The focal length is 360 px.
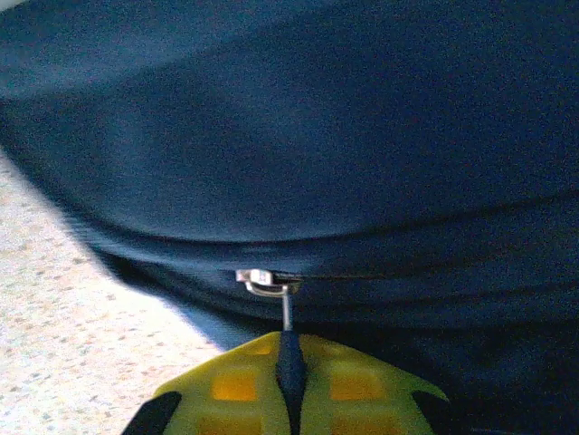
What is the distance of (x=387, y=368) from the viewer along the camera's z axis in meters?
0.071

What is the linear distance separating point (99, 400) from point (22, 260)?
0.085 m

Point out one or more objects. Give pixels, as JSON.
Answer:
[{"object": "backpack", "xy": [317, 136]}, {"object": "metal slider", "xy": [258, 280]}]

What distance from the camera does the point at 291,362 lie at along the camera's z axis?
0.072 metres

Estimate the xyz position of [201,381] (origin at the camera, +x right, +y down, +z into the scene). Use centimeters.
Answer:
(-1.7, 3.0, 6.7)

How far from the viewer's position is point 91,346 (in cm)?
18.5

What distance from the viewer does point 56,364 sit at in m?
0.190

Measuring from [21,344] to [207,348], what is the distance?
10.6cm

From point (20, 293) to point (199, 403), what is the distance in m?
0.178

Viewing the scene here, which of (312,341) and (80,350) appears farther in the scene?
(80,350)

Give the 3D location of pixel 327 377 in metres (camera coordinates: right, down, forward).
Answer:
(0.007, 0.031, 0.069)

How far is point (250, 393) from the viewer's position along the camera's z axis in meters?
0.068

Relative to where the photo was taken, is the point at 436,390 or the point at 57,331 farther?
the point at 57,331

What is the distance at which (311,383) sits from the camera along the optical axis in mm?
66

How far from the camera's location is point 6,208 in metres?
0.175

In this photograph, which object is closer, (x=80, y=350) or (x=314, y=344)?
(x=314, y=344)

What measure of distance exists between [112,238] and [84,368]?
13.2 cm

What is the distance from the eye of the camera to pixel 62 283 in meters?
0.179
